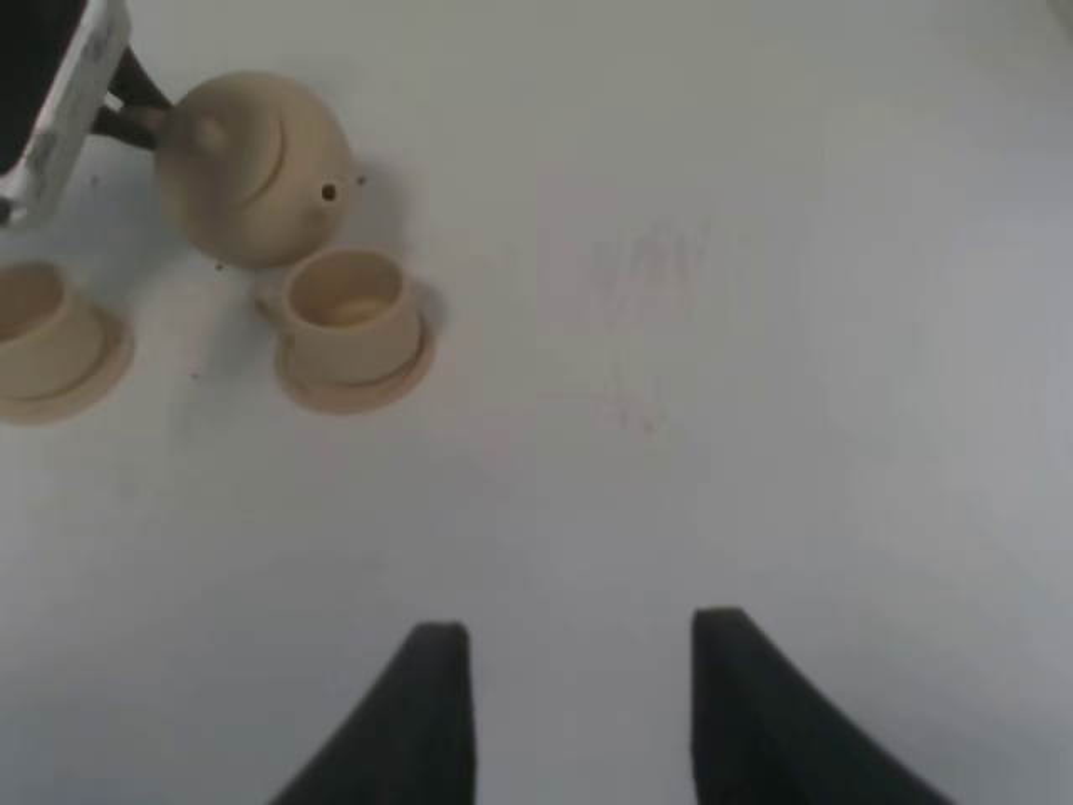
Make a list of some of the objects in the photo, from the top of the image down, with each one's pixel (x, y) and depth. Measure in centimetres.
beige cup: [354, 339]; 44.1 cm
beige cup: [59, 353]; 45.5 cm
beige saucer: [116, 358]; 48.7 cm
beige saucer: [311, 394]; 47.2 cm

